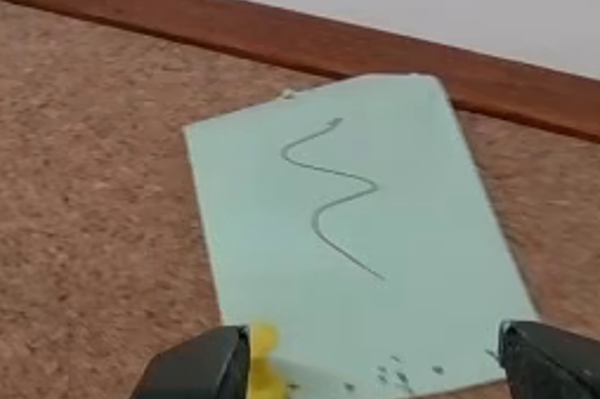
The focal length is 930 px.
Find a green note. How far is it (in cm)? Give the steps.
Position in the image: (355, 246)
Edge pixels: (214, 278), (495, 214)
Apparent size = √((495 − 214)² + (278 − 214)²) = 288 px
Actual size ≈ 5.3 cm
Distance from the camera = focal length × actual size ÷ apparent size = 930 × 5.3 ÷ 288 = 17.1 cm
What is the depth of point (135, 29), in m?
0.208
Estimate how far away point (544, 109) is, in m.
0.189
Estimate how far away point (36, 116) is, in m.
0.188
